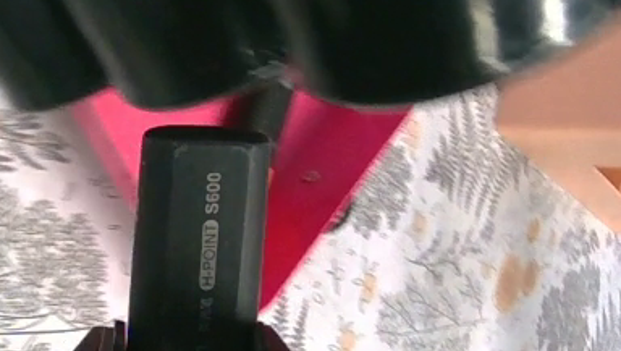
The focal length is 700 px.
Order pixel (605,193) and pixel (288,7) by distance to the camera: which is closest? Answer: pixel (288,7)
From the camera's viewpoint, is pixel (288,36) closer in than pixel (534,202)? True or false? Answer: True
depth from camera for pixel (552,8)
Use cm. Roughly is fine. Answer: 11
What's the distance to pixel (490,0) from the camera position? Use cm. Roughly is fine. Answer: 11
